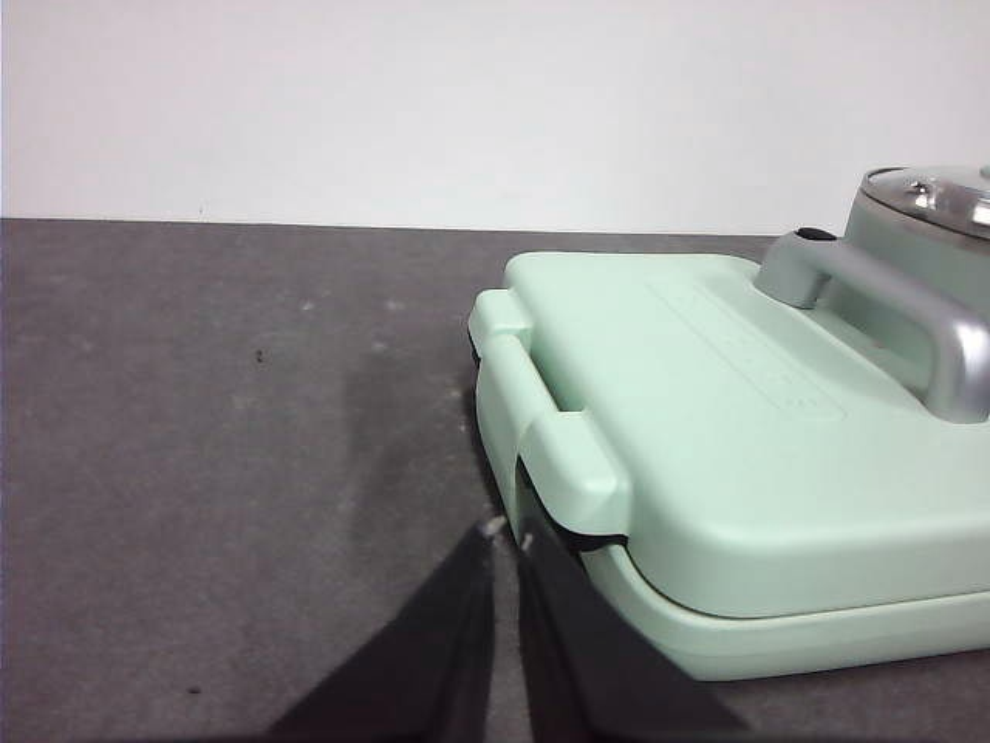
Is the mint-green small steamer seen at 775,502 left or right of the robot hand? Format: JSON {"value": "right"}
What's the move from fingertips to the lid seen at 950,197, per gripper axis (centimeters)? Format: JSON Use signs: + is right and up and forward. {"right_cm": 23.6, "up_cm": 2.7, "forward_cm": 28.0}
Is the silver handle seen at 798,263 positioned less than 14cm from the arm's fingertips? Format: JSON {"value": false}
